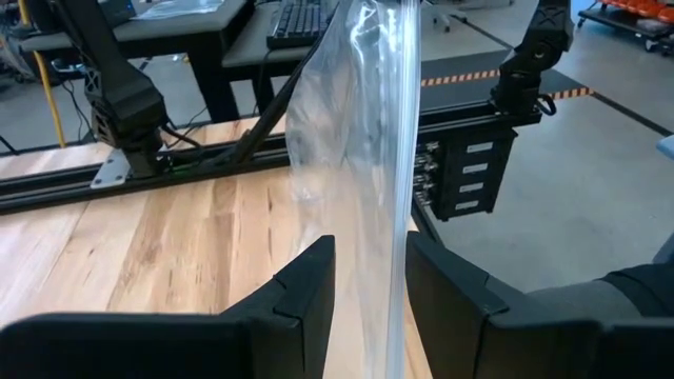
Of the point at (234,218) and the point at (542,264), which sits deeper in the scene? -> the point at (542,264)
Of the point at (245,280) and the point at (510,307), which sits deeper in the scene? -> the point at (245,280)
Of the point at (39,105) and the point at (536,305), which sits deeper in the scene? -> the point at (39,105)
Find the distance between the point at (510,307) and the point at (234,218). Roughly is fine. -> 44 centimeters
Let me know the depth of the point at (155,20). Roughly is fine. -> 81 centimeters
